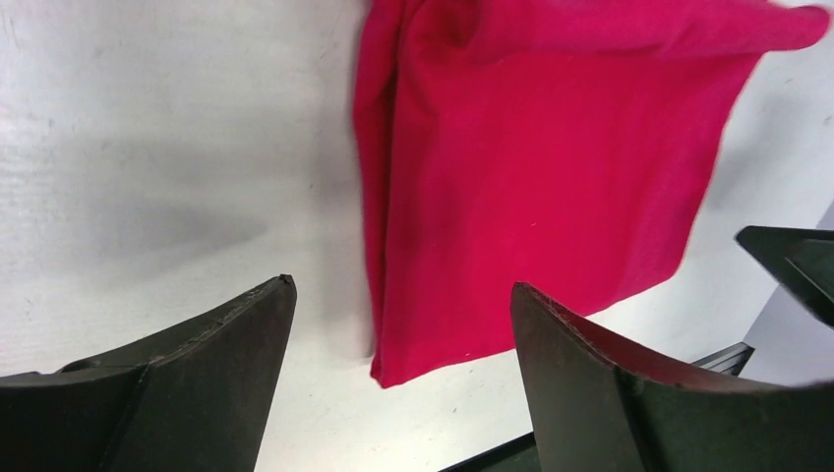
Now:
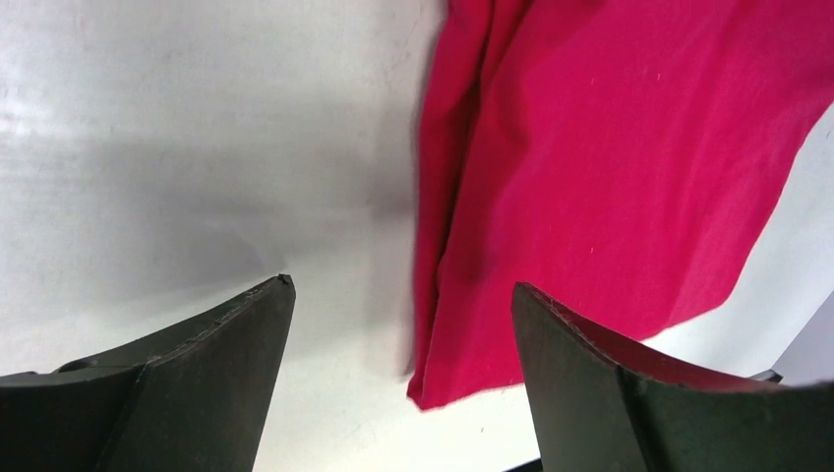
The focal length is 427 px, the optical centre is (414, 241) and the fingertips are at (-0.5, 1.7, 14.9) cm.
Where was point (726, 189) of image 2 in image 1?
[660, 164]
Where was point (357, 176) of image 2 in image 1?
[299, 158]
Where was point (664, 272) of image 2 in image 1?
[609, 246]
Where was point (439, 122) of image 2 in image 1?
[371, 105]
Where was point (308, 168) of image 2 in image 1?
[250, 153]
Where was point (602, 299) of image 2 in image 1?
[549, 272]
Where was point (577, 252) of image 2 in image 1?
[517, 227]
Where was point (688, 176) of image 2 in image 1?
[624, 151]
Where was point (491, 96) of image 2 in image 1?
[408, 80]
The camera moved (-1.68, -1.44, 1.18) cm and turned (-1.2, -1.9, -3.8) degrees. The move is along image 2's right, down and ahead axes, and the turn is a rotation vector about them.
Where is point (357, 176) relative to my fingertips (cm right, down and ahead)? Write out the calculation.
Match in image 1: (299, 158)
Lens distortion: small
With the camera's turn undone = (299, 158) rotated by (1.2, 1.9, 3.8) degrees = (320, 142)
Parallax in x = 320 - 357 = -37 px
Pixels from centre = 320 - 414 = -94 px
Depth = (focal length * move right - pixels from centre * move ahead) / parallax = (427 * (-1.68) - (-94) * 1.18) / (-37) = (-717.36 - (-110.92)) / (-37) = -606.44 / (-37) = 16.4 cm
Right of the camera = (x - centre x) * depth / focal length = (357 - 414) * 16.4 / 427 = -2.2 cm
Down from the camera = (y - centre y) * depth / focal length = (176 - 241) * 16.4 / 427 = -2.5 cm
From the fingertips = (right, down, depth) - fingertips = (-2.2, -2.5, 16.4) - (-0.5, 1.7, 14.9) = (-1.7, -4.2, 1.5) cm
Would closing now pinch that exact spot? no
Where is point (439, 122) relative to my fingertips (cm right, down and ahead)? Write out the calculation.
Match in image 1: (371, 105)
Lens distortion: small
With the camera's turn undone = (371, 105) rotated by (1.2, 1.9, 3.8) degrees = (394, 93)
Parallax in x = 394 - 439 = -45 px
Pixels from centre = 394 - 414 = -20 px
Depth = (focal length * move right - pixels from centre * move ahead) / parallax = (427 * (-1.68) - (-20) * 1.18) / (-45) = (-717.36 - (-23.6)) / (-45) = -693.76 / (-45) = 15.4 cm
Right of the camera = (x - centre x) * depth / focal length = (439 - 414) * 15.4 / 427 = 0.9 cm
Down from the camera = (y - centre y) * depth / focal length = (122 - 241) * 15.4 / 427 = -4.3 cm
From the fingertips = (right, down, depth) - fingertips = (0.9, -4.3, 15.4) - (-0.5, 1.7, 14.9) = (1.4, -6.0, 0.5) cm
Would closing now pinch that exact spot? no
